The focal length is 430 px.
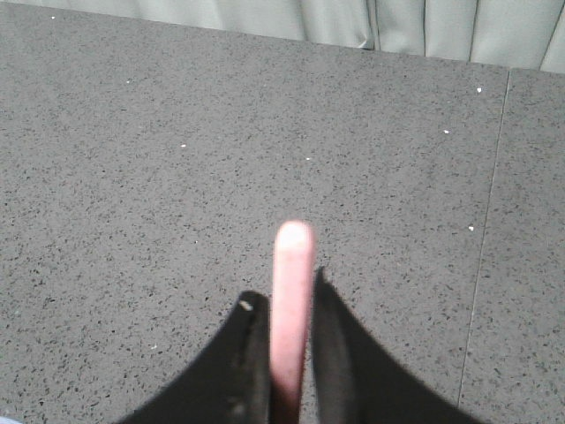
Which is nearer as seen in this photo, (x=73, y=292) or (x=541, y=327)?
(x=541, y=327)

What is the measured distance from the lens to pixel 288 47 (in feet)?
1.769

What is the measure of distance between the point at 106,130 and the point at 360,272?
30.5 cm

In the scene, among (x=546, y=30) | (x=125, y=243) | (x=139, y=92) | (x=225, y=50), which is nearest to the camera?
(x=125, y=243)

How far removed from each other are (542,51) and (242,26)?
348 mm

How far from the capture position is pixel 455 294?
299 mm

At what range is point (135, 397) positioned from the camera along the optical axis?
0.271 meters

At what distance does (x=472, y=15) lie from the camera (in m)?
0.450

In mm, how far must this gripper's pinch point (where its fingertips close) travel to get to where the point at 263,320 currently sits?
22

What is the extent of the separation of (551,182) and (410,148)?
11.5cm

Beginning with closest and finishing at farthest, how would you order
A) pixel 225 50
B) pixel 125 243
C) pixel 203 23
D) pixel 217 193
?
pixel 125 243 → pixel 217 193 → pixel 225 50 → pixel 203 23

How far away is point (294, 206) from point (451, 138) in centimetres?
16.4

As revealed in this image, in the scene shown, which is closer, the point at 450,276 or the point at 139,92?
the point at 450,276

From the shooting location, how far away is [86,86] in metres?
0.517

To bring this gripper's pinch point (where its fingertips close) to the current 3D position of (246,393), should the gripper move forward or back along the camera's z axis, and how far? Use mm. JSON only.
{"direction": "back", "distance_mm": 45}

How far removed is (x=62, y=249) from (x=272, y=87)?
269 mm

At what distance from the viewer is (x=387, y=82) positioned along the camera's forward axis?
1.548 ft

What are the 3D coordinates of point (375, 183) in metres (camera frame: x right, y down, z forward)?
(0.083, -0.016, 0.375)

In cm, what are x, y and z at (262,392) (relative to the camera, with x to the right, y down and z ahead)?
(-0.4, 4.1, 9.3)

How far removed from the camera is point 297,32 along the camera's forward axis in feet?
1.782

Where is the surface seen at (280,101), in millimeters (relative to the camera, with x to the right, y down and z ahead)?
(1, -108, 466)

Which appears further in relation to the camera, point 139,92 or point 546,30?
point 139,92

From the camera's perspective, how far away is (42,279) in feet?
1.103

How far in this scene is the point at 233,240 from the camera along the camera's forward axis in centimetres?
34.6

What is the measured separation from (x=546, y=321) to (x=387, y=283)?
0.101 metres

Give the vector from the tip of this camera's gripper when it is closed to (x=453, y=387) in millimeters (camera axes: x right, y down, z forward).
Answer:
(100, 78, 143)

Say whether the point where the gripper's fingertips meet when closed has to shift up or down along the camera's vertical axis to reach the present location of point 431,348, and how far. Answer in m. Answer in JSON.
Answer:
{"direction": "down", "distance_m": 0.060}
